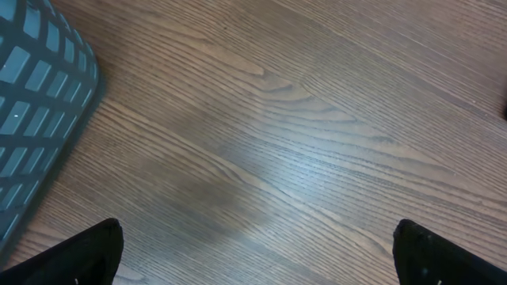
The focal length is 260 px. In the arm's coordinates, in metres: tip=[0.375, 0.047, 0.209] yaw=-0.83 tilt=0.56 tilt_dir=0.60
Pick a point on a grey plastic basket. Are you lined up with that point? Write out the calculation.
Grey plastic basket: at (51, 82)
Going straight down, the gripper lands at: (238, 190)
Gap right in the image: about -0.152 m
Gap up in the image: about 0.090 m
Image right, in the arm's axes = (cos(yaw), sin(yaw)) = (cos(-0.83), sin(-0.83)) = (0.675, -0.738)
Image up, in the arm's axes = (-sin(yaw), cos(yaw)) = (0.738, 0.675)
Move = gap right * image right + gap up * image up = -0.152 * (0.675, -0.738) + 0.090 * (0.738, 0.675) = (-0.036, 0.173) m
Target = tip + move = (0.375, 0.047) + (-0.036, 0.173) = (0.339, 0.220) m
Length of the move = sqrt((-0.036)^2 + 0.173^2) = 0.177 m
Lined up (within 0.02 m)? 0.177 >= 0.02, so no
